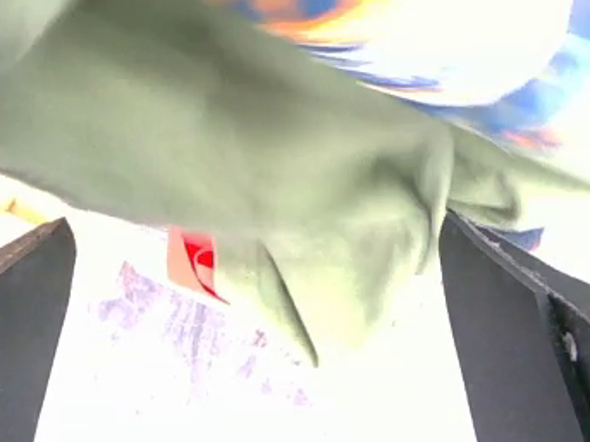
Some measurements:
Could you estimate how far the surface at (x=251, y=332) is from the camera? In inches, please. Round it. The camera is 18 inches from the surface at (x=251, y=332).
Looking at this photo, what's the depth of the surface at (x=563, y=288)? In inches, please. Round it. 4 inches, roughly.
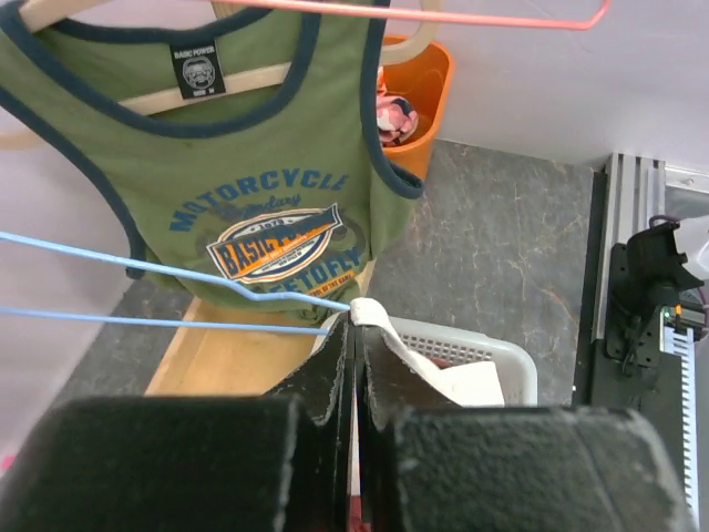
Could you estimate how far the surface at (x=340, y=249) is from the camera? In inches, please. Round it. The camera is 24 inches from the surface at (x=340, y=249).
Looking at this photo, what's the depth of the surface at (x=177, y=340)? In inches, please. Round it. 24 inches, roughly.
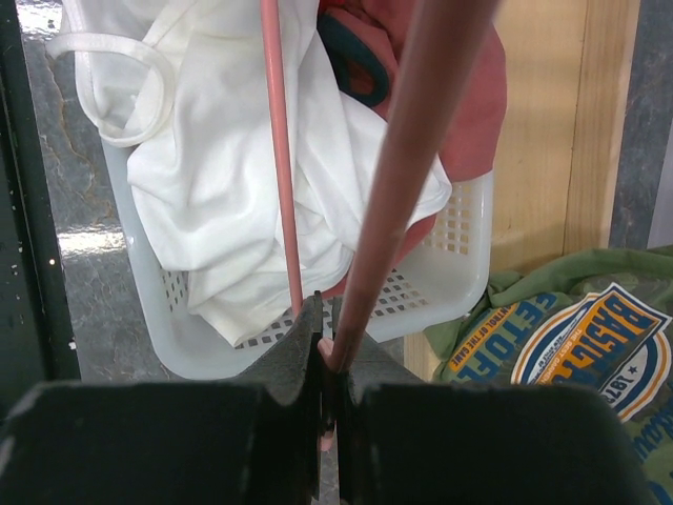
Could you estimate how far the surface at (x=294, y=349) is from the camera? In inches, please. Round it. The camera is 4 inches from the surface at (x=294, y=349).
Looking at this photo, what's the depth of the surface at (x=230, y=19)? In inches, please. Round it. 8 inches, roughly.
